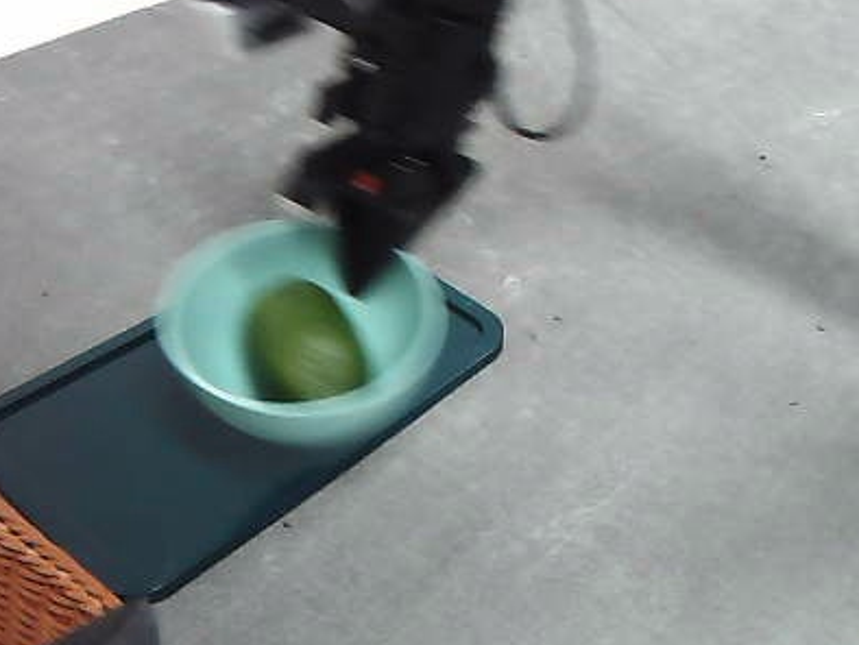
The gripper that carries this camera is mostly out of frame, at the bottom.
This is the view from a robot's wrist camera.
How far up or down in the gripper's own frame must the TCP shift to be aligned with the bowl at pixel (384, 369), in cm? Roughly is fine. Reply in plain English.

The gripper's vertical error to the bowl at pixel (384, 369), expressed in its own frame, is 11 centimetres down.

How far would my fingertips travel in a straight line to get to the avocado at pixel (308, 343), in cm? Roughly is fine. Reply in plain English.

The distance separating the avocado at pixel (308, 343) from the fingertips is 42 centimetres.

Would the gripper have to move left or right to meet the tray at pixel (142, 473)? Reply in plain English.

The lateral correction needed for the tray at pixel (142, 473) is to the left.

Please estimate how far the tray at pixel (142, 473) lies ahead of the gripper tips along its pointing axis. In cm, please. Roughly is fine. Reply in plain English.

In the gripper's forward direction, the gap from the tips to the tray at pixel (142, 473) measures 36 centimetres.

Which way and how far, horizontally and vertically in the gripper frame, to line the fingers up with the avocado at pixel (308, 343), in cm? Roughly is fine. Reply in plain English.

Aligning the claw with the avocado at pixel (308, 343) in the end effector's frame takes 12 centimetres to the left and 9 centimetres down.

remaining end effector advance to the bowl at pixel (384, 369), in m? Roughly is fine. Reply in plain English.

The axial distance from the jaws to the bowl at pixel (384, 369) is 0.40 metres.

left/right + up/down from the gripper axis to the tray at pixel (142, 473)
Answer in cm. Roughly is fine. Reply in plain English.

The alignment correction needed for the tray at pixel (142, 473) in the gripper frame is 20 centimetres to the left and 15 centimetres down.

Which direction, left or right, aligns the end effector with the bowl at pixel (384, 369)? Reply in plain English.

To center on the bowl at pixel (384, 369), the arm must translate left.

